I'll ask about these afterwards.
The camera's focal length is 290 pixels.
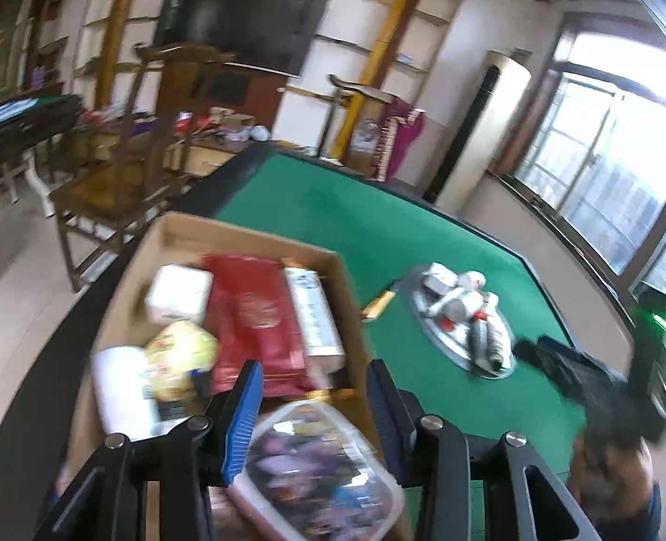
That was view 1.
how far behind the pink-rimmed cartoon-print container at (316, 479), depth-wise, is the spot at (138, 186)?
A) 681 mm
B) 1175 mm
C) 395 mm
A
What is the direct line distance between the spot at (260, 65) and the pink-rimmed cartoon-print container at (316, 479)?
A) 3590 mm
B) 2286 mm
B
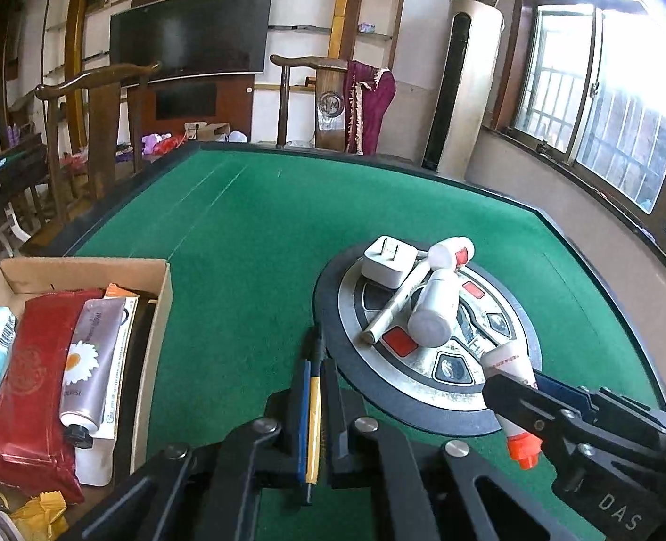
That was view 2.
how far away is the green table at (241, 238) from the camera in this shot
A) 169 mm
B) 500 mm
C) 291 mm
C
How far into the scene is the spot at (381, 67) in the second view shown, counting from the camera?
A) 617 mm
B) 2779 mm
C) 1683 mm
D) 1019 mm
C
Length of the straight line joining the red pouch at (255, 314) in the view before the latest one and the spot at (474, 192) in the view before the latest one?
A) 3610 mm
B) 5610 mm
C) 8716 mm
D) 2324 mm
D
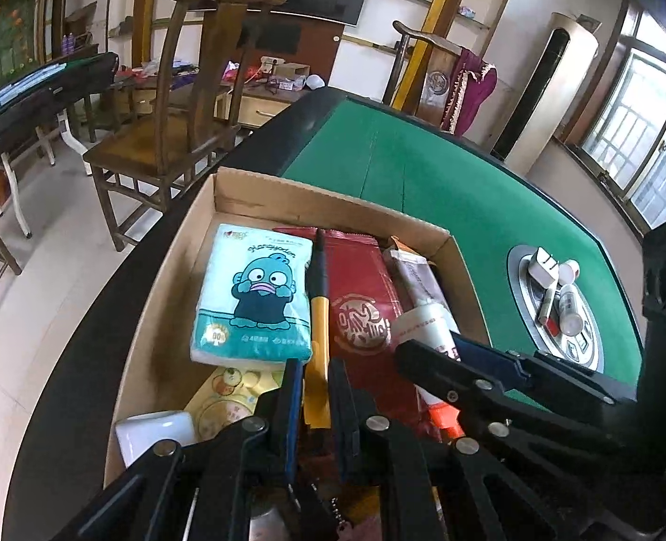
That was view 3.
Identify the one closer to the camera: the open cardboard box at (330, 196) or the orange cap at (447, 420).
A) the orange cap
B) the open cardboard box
A
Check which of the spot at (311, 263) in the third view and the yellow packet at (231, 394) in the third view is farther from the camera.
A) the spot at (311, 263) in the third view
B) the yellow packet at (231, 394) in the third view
A
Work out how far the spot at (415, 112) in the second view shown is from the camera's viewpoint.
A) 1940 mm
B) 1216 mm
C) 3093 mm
A
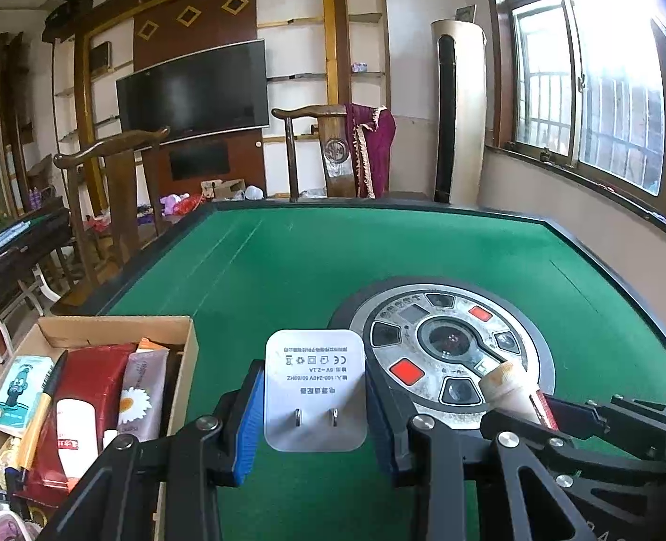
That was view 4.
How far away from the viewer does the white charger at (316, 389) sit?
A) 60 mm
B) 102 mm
B
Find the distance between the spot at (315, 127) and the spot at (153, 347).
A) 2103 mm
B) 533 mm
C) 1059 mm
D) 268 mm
A
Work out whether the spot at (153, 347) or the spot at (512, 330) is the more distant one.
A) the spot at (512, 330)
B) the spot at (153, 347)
A
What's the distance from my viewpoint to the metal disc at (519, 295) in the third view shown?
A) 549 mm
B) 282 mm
B
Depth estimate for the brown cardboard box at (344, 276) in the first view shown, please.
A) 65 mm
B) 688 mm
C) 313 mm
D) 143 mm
C
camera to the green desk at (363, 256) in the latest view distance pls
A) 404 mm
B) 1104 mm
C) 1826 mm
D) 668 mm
A
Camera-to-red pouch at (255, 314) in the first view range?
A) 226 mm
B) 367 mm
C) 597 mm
A
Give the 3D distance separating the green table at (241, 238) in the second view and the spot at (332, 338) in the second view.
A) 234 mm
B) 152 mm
B
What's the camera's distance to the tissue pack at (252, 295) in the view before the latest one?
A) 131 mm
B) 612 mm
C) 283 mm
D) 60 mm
A
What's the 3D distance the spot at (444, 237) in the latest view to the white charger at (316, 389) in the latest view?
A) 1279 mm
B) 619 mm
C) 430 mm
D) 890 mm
C
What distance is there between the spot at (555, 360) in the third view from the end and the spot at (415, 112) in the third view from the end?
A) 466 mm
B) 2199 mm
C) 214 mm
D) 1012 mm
B
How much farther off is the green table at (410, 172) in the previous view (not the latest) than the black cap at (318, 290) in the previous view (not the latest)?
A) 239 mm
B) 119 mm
A
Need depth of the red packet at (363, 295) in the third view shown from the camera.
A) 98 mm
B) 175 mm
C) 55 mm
B
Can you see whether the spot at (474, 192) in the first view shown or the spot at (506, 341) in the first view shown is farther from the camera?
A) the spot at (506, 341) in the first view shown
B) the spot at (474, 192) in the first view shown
B
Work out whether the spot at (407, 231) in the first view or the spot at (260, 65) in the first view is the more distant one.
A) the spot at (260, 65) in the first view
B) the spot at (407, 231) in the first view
A
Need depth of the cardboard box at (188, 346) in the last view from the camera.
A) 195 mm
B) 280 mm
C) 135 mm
A
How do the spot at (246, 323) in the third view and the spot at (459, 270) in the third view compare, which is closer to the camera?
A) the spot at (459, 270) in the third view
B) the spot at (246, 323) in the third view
B
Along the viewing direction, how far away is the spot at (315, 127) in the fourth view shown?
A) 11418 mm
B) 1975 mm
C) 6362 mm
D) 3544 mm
B
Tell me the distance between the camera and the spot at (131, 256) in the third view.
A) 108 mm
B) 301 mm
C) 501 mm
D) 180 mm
D
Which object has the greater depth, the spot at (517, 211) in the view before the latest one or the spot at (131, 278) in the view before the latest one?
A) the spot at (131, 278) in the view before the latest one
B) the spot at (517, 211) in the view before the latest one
B
